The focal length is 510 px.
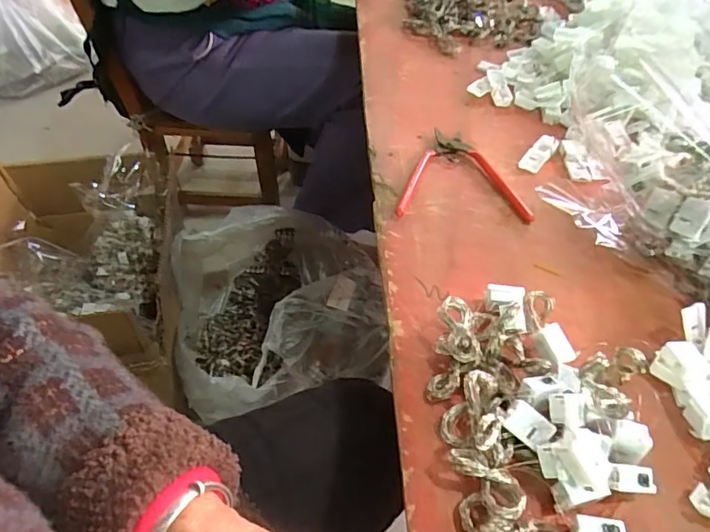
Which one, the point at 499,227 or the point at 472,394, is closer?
the point at 472,394

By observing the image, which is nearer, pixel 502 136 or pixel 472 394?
pixel 472 394

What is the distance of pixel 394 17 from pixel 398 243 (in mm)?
521

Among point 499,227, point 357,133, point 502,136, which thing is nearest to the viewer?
point 499,227

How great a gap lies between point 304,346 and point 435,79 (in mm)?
399

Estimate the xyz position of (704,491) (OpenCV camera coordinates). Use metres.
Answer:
(0.199, 0.128, 0.291)

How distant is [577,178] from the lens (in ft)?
1.67

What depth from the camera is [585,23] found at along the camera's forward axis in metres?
0.67

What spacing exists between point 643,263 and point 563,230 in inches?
2.71

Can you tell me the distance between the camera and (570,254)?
437 millimetres

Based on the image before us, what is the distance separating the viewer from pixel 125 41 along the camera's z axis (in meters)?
0.96

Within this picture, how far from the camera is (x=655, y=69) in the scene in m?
0.57

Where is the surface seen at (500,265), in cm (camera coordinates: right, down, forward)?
(12.3, 0.0, 43.1)

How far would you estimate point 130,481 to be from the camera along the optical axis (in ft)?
0.76

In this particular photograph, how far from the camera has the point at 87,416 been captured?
0.26m

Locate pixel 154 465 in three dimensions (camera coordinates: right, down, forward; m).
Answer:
(-0.093, 0.092, 0.237)

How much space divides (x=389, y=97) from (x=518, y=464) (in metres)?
0.46

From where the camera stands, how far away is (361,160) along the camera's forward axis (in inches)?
40.04

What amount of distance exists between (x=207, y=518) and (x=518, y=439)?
0.591ft

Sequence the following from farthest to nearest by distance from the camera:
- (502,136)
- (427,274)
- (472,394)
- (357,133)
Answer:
1. (357,133)
2. (502,136)
3. (427,274)
4. (472,394)

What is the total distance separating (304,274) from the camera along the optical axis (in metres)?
0.92

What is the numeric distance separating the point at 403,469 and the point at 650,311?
233 millimetres

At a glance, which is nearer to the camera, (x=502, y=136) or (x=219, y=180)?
(x=502, y=136)
